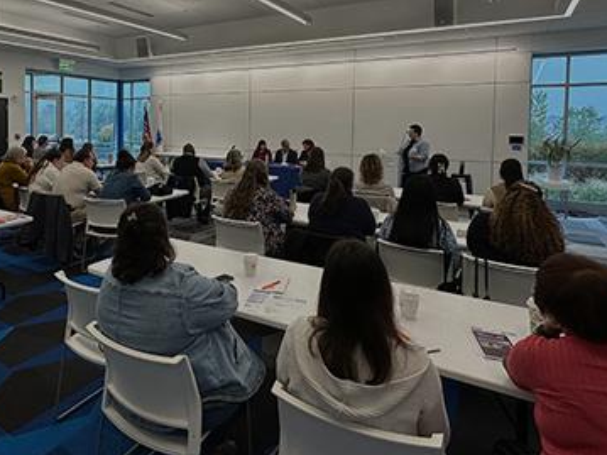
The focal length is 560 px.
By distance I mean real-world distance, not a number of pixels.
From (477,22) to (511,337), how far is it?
822cm

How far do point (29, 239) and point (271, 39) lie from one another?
7168mm

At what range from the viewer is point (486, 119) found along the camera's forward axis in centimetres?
1063

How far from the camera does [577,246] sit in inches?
309

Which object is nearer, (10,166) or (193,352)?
(193,352)

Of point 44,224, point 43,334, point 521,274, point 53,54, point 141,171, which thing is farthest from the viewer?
point 53,54

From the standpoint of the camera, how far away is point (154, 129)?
14.5m

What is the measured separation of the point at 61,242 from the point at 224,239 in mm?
1981

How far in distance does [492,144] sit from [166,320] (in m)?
9.65

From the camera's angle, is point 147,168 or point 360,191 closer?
point 360,191

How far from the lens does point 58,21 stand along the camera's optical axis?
11.0 metres

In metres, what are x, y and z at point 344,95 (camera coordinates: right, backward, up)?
(0.80, -11.81, 2.72)

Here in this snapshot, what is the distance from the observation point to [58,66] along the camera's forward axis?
1312 cm

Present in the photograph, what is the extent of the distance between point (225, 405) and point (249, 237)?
2.30 m

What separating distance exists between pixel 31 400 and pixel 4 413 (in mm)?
170

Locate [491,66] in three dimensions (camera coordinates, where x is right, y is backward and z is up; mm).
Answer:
(3286, -10498, 2854)

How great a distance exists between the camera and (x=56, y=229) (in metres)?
5.34

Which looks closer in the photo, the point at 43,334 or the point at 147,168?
the point at 43,334

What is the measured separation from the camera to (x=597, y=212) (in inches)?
417

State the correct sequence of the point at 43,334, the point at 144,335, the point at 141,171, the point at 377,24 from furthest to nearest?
the point at 377,24, the point at 141,171, the point at 43,334, the point at 144,335

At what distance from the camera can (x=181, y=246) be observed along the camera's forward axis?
3.52 metres

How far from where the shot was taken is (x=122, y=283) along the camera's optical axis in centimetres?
199

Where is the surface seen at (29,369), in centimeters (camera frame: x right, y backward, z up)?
(-168, -324, -87)
